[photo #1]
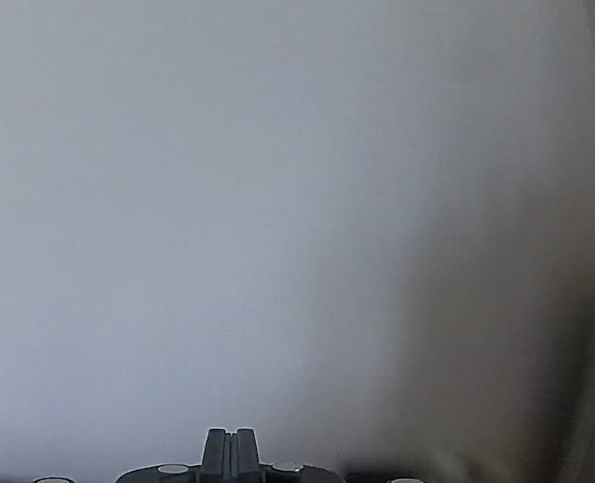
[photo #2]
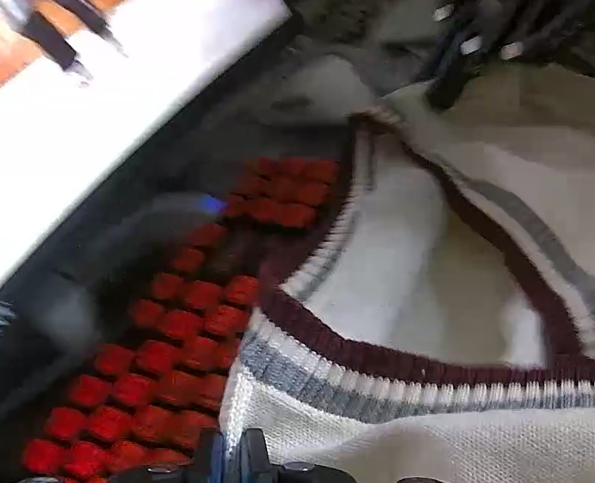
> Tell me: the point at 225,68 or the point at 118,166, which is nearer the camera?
The point at 118,166.
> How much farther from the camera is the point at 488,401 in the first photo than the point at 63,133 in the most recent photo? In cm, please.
40.1 cm.
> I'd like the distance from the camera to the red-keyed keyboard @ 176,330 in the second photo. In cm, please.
24.9 cm.
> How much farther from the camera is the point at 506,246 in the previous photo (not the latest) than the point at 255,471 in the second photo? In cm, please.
57.1 cm.
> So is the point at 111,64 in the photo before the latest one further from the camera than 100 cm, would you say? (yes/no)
No.
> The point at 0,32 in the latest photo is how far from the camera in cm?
23.4 cm.
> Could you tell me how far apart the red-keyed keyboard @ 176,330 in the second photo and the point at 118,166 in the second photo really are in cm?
9.6 cm.
